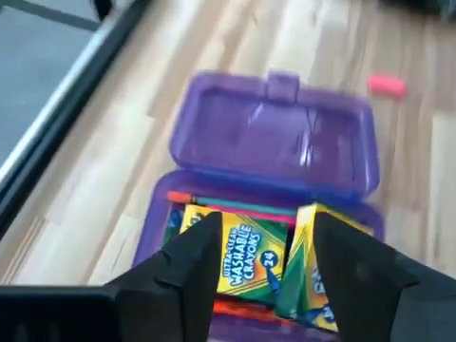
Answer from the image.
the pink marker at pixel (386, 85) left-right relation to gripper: right
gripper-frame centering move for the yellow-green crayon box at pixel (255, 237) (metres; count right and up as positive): [-0.002, -0.097]
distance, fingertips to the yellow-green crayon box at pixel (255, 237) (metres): 0.178
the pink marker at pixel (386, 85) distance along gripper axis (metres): 0.325
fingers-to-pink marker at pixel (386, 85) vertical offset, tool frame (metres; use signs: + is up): 0.027
